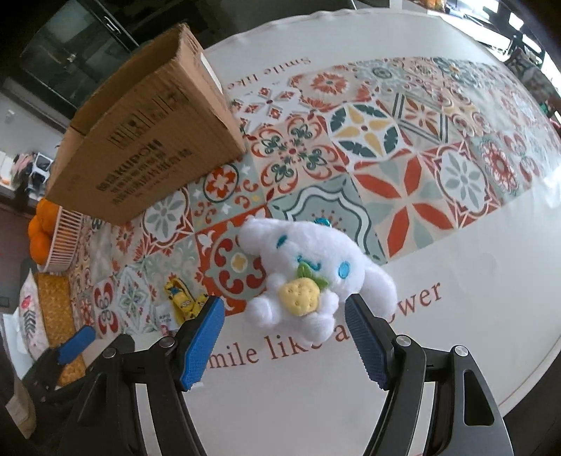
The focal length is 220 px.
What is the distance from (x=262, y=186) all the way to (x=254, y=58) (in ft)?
0.937

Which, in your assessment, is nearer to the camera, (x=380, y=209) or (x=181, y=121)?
(x=181, y=121)

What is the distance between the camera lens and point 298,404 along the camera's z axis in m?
0.176

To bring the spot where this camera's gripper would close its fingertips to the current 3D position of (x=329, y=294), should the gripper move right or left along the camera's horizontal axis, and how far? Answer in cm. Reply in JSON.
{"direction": "right", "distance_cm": 2.9}

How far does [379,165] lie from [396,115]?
8.4cm

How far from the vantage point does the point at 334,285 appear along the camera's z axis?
0.139 meters

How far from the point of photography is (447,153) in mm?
187

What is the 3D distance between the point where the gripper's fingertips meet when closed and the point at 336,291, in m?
0.036

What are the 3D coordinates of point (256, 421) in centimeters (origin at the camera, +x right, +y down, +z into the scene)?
(-3.1, 20.2, 18.0)

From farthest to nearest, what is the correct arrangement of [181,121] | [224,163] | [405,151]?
[224,163] → [405,151] → [181,121]

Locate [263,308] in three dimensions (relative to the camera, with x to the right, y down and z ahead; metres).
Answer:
(-0.014, 0.044, 0.137)

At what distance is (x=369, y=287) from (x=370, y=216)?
3.07 inches

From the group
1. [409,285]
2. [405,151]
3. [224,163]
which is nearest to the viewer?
[409,285]

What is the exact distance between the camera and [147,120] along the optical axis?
13.5 centimetres

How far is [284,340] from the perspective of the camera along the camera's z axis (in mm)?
193

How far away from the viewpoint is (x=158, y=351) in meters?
0.066

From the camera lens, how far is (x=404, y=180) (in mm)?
195

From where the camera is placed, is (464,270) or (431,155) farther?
(431,155)

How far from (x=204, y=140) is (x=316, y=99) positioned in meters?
0.157

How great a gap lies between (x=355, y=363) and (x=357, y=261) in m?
0.106

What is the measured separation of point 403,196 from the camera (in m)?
0.193

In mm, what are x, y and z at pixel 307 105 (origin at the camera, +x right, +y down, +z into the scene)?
(30, -177, 239)

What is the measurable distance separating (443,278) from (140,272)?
1.193 ft

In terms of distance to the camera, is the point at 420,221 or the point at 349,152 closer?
the point at 420,221

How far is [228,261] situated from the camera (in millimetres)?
221

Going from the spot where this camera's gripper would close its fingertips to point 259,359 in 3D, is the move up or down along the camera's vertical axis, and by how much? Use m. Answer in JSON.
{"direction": "down", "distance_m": 0.082}

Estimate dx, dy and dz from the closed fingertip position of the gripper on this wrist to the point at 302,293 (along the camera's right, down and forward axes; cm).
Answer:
(1.1, -0.3, 0.8)
